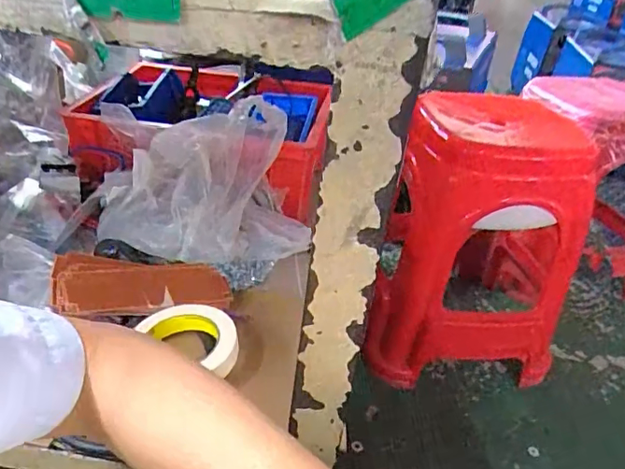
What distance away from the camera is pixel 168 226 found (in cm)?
64.4

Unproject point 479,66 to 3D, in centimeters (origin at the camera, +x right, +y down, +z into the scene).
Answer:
(43.0, -43.4, 138.1)

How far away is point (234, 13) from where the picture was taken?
0.245m

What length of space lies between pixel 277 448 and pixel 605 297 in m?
1.300

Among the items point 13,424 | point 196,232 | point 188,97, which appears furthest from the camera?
point 188,97

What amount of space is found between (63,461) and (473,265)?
1.025 meters

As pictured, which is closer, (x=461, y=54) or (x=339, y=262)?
(x=339, y=262)

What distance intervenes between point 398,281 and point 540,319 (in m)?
0.255

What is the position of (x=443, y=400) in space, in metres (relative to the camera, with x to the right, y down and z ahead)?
(0.254, 0.323, 1.036)

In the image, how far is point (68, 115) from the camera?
781mm

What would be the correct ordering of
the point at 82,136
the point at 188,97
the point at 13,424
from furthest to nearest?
the point at 188,97 > the point at 82,136 > the point at 13,424

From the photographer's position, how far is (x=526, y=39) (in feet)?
8.179

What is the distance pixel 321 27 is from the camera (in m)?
0.244

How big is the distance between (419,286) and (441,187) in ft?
0.614

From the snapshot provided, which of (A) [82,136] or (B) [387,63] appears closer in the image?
(B) [387,63]

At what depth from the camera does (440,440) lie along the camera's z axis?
99.7cm

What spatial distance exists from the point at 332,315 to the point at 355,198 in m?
0.083

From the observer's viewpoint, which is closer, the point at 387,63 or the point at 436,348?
the point at 387,63

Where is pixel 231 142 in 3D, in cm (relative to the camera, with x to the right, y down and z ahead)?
(-11.4, -12.9, 72.6)

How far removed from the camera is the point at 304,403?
0.375 meters

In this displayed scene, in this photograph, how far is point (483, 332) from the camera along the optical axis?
98.0 cm

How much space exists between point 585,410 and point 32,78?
1.175 metres

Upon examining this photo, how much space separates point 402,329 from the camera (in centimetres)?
99.0
